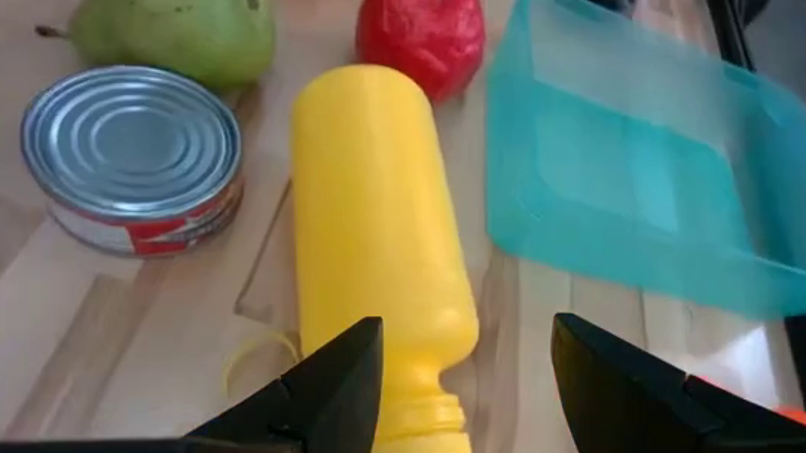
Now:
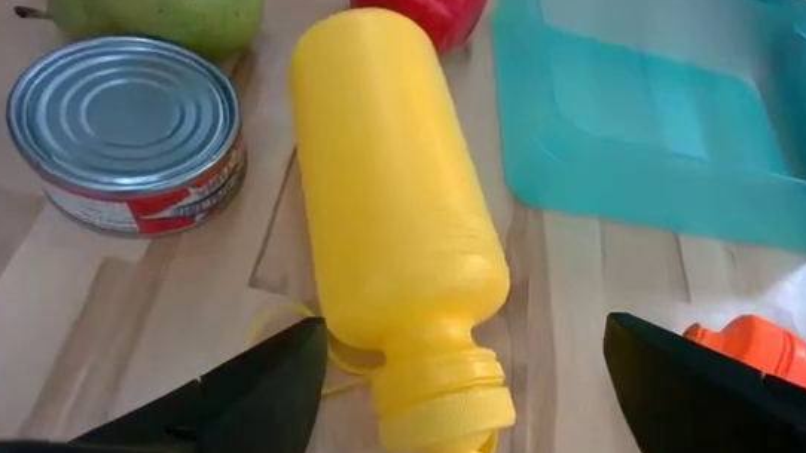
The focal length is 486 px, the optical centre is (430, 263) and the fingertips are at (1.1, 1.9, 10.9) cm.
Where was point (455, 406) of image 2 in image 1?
[417, 448]
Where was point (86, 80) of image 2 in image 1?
[100, 106]
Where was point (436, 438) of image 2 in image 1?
out of view
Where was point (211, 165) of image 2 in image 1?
[210, 197]
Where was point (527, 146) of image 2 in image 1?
[508, 200]
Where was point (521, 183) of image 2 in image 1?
[500, 233]
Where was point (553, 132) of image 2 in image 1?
[533, 193]
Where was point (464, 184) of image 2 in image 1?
[445, 240]
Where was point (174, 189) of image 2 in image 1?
[173, 217]
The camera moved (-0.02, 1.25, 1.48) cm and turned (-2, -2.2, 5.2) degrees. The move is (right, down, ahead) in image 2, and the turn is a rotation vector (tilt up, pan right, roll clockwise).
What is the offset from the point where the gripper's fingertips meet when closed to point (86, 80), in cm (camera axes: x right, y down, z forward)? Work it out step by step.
In image 1: (100, 106)
Lens distortion: small
Without the rotation = (100, 106) rotated by (2, 2.2, -5.2) degrees = (110, 121)
Disparity in y = 121 − 80 = 41 px
Pixels from centre = 121 − 263 = -142 px
Depth = (focal length × move down − pixels from centre × move ahead) ÷ disparity = (486 × 1.25 − (-142) × 1.48) ÷ 41 = (607.5 − (-210.16)) ÷ 41 = 817.66 ÷ 41 = 19.9 cm
Right of the camera ≈ -14.3 cm
Down from the camera ≈ -7.6 cm
From the fingertips = (right, down, depth) − fingertips = (-14.3, -7.6, 19.9) − (1.1, 1.9, 10.9) = (-15.4, -9.5, 9.0) cm
Between the fingers? no
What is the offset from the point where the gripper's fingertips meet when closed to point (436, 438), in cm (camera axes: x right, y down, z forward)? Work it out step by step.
In image 1: out of view, so can't triangulate
Estimated depth ≈ 15.2 cm
Right of the camera = (x − centre x) × depth ÷ focal length = (436 − 430) × 15.2 ÷ 486 = 0.2 cm
Down from the camera = (y − centre y) × depth ÷ focal length = (438 − 263) × 15.2 ÷ 486 = 5.5 cm
From the fingertips = (right, down, depth) − fingertips = (0.2, 5.5, 15.2) − (1.1, 1.9, 10.9) = (-0.9, 3.6, 4.3) cm
Between the fingers? no
